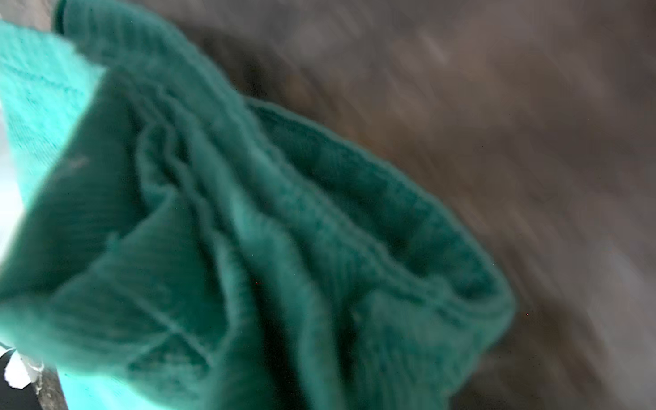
<question>How far from the camera would you say the spot at pixel x=579, y=284 is? Use inches.</question>
<answer>~2.5 inches</answer>
<question>The spot at pixel x=580, y=375 is how far from the spot at pixel x=451, y=1? Use inches.</question>
<answer>~3.1 inches</answer>
<question>How far from the spot at pixel x=631, y=397 is the spot at pixel x=491, y=65? Use inches.</question>
<answer>~2.7 inches</answer>
<question>Please estimate how far the spot at pixel x=511, y=353 lies from the spot at pixel x=579, y=284. Use inches.</question>
<answer>~0.9 inches</answer>
<question>Camera distance of the spot at pixel x=631, y=397? Use inches.</question>
<answer>~2.5 inches</answer>
<question>Give me the range from the camera to the spot at pixel x=357, y=40. Use inches.</question>
<answer>~3.0 inches</answer>
